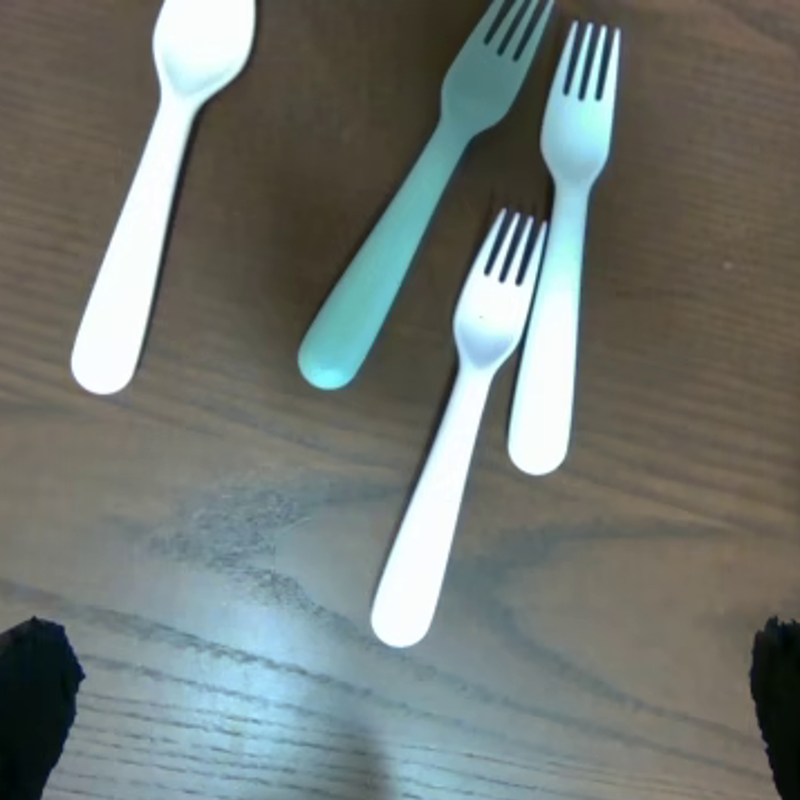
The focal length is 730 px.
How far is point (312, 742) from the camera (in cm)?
26.7
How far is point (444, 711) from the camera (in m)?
0.27
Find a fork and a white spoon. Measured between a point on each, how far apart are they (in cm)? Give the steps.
Fork: at (498, 290), depth ≈ 26.4 cm
White spoon: at (205, 32), depth ≈ 25.4 cm
Difference in the image plane ≈ 13.7 cm
Depth difference = 26.4 - 25.4 = 1.0 cm
Total distance = √(difference in the image plane² + depth difference²) = √(13.7² + 1.0²) = 13.7 cm
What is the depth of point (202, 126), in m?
0.26
